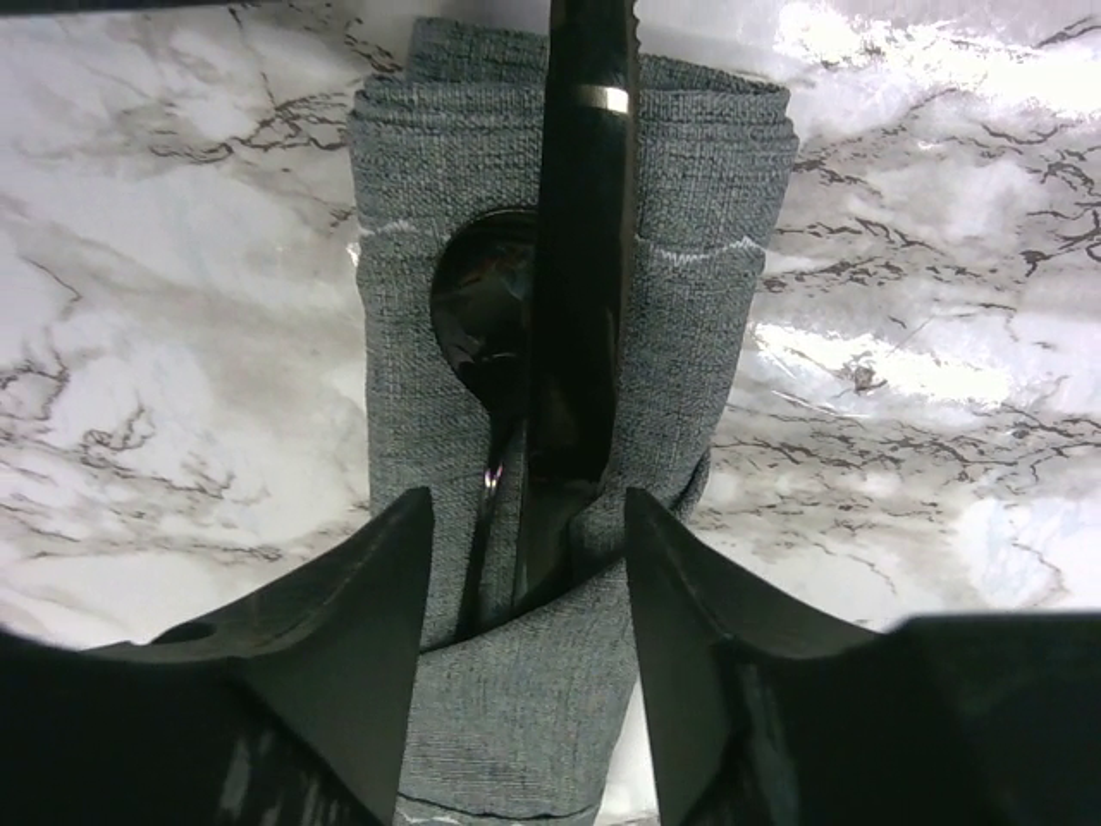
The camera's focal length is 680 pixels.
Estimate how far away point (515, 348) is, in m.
0.136
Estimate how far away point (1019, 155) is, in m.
0.137
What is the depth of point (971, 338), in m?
0.156
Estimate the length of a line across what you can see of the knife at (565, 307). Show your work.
Actual size ≈ 1.6 cm
Edge pixels: (532, 305), (623, 311)
Size in the image = √((623 − 532)² + (311 − 305)²) = 91 px
